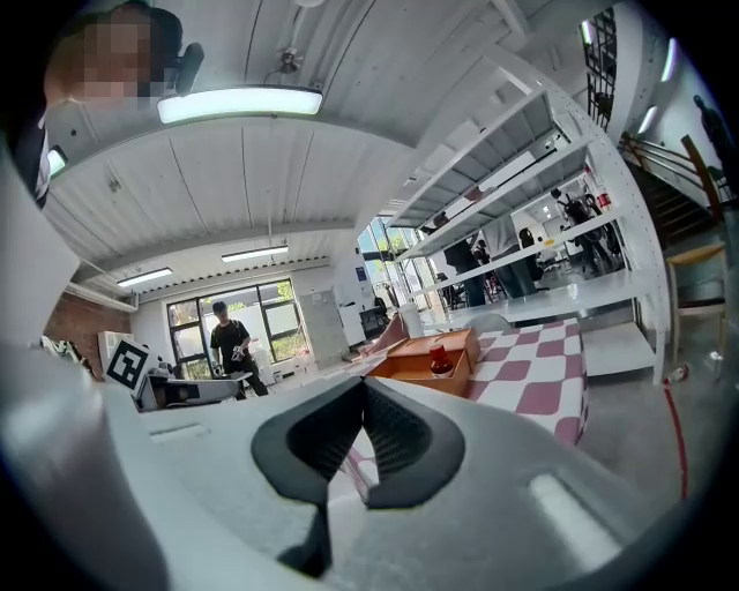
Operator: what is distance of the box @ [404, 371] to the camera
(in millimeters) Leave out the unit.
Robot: 492
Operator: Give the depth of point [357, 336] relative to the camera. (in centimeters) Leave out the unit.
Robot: 445.0
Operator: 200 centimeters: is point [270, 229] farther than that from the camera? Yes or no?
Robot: Yes
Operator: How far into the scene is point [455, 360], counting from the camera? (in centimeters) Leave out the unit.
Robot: 37.9
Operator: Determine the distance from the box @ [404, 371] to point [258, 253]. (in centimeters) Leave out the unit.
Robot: 311.8
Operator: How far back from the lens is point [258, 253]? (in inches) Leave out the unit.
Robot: 107.1
